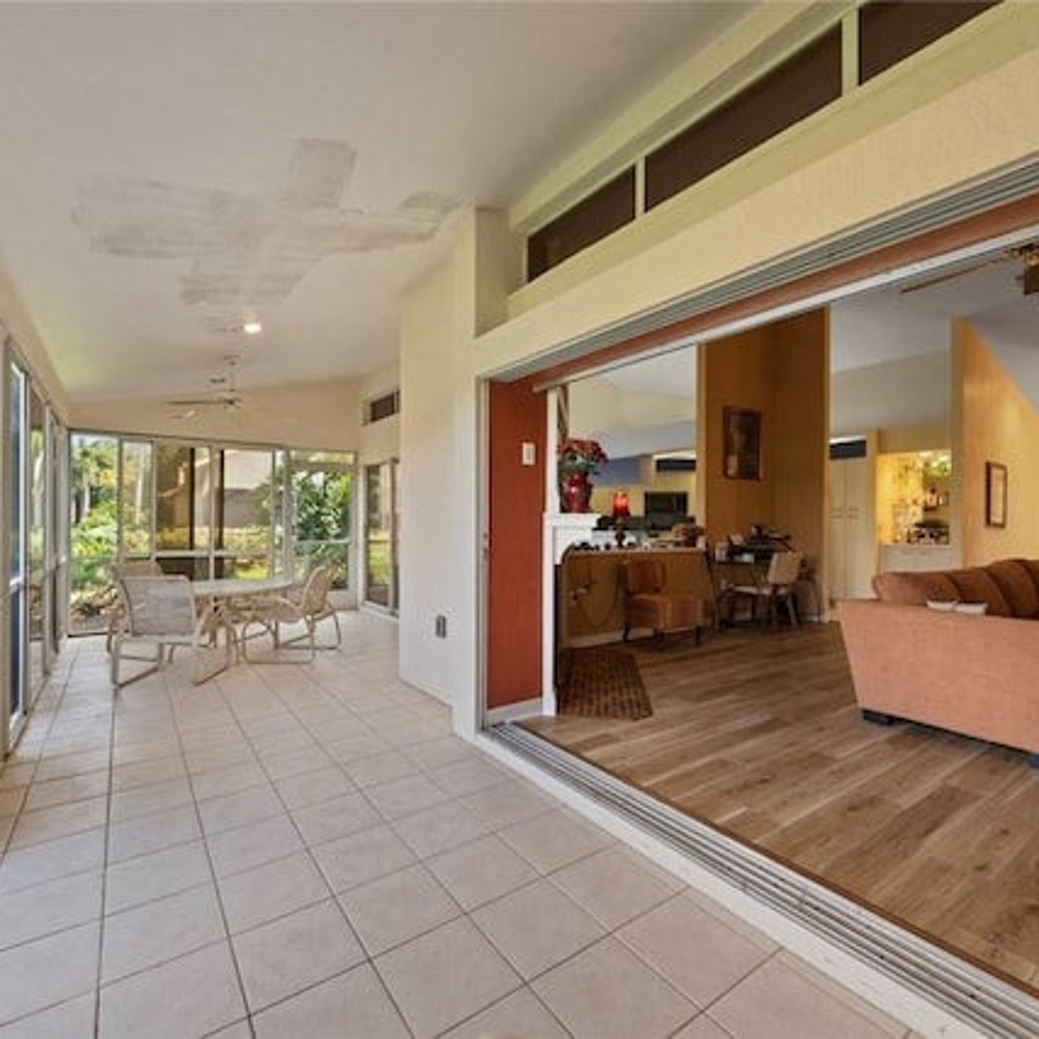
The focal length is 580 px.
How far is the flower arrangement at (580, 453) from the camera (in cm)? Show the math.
Opposite edges: (557, 460), (609, 460)
Real span ≈ 32.2 cm
Span in the image = 609 - 557 = 52 px
Depth = focal length × real span / span in the image = 580 × 32.2 / 52 = 359.2 cm
